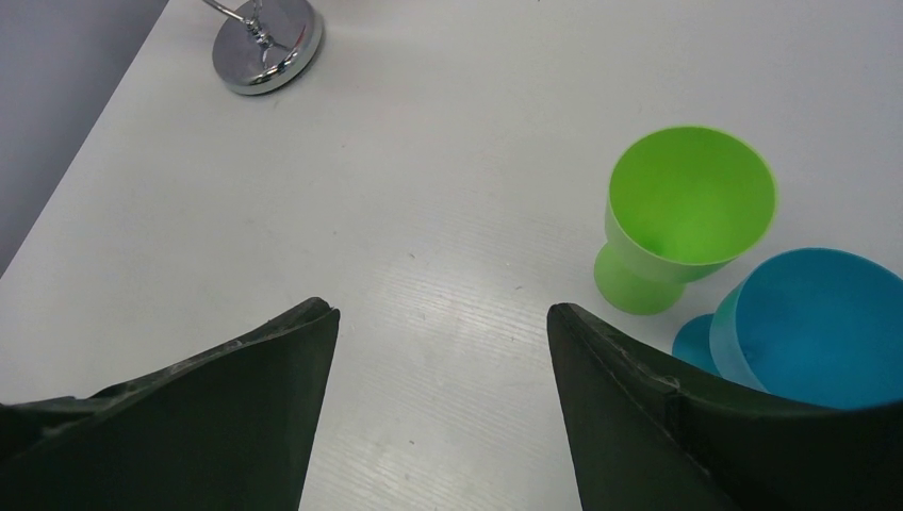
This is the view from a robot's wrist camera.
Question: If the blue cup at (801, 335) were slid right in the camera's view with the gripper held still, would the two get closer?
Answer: no

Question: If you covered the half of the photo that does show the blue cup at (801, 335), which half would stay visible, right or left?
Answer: left

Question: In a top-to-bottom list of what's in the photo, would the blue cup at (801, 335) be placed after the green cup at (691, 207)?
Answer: yes

